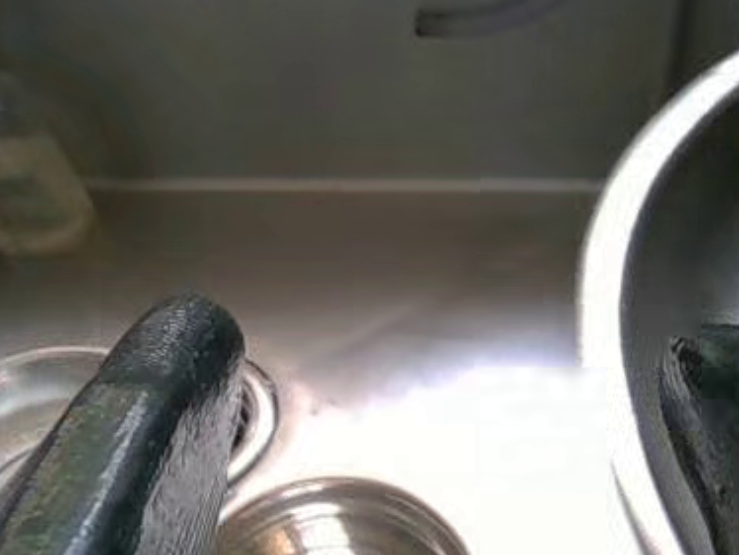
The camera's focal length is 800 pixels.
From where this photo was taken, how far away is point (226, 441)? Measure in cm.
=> 9.2 centimetres
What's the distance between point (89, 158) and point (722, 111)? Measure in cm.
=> 51.9 centimetres
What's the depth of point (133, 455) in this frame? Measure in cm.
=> 6.3 centimetres
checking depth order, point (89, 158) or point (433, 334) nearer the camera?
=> point (433, 334)
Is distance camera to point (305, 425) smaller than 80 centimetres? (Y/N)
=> Y
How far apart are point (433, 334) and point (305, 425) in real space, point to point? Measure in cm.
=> 9.3 centimetres
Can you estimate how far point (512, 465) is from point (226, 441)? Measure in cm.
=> 32.9 centimetres
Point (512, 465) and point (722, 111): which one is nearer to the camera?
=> point (722, 111)
